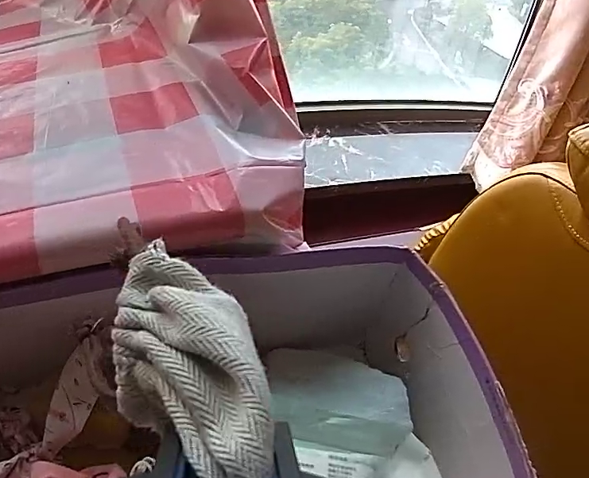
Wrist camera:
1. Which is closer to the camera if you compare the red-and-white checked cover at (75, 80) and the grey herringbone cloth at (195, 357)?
The grey herringbone cloth.
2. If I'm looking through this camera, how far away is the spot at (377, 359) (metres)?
Approx. 0.369 m.
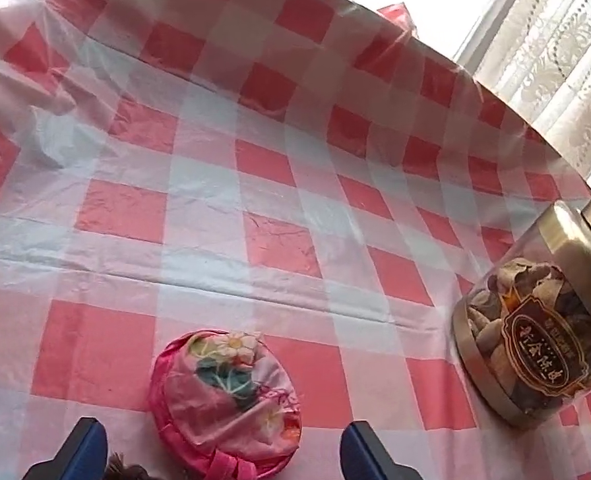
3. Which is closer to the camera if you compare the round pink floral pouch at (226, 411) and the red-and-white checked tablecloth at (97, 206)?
The round pink floral pouch.
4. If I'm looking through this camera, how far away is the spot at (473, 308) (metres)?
Approx. 0.314 m.
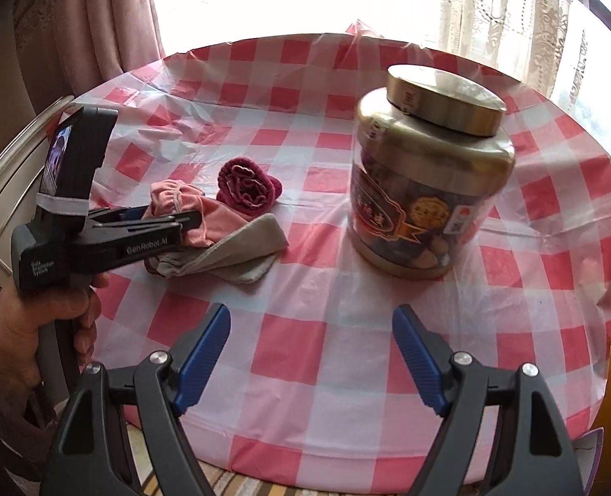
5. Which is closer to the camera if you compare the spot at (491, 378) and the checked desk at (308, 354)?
The spot at (491, 378).
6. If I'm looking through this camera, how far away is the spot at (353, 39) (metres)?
Approx. 0.358 m.
